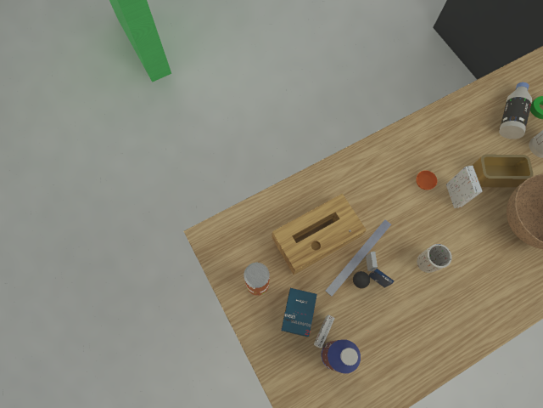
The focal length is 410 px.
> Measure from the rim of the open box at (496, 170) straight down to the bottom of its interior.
Approx. 5 cm.
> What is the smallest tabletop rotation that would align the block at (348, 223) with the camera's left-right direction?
Approx. 30 deg.
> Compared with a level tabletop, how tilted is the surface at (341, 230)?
Approx. 0 deg.
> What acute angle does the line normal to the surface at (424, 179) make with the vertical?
Approx. 1 deg.
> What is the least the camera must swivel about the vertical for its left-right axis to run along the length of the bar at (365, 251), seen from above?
Approx. 48 deg.
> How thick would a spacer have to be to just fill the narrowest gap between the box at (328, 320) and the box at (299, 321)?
Approx. 2 cm.
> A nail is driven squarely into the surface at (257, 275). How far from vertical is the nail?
Approx. 0 deg.
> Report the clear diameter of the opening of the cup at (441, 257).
Approx. 5 cm.
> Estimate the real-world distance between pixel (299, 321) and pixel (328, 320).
Approx. 6 cm.
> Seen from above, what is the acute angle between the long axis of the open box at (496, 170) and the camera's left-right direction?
Approx. 0 deg.
